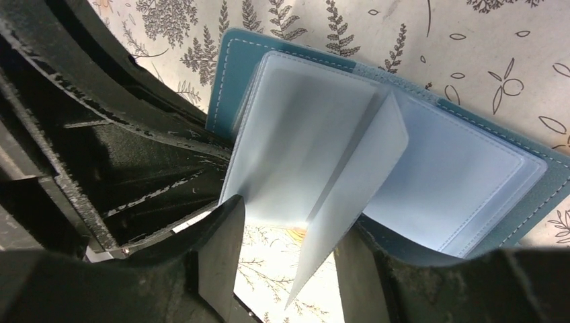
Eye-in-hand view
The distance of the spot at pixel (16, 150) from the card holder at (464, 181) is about 15.6 centimeters.
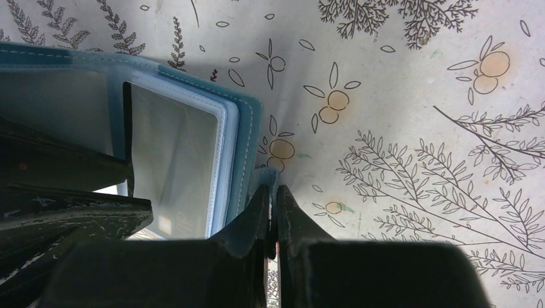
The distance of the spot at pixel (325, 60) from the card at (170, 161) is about 9.1 centimeters.
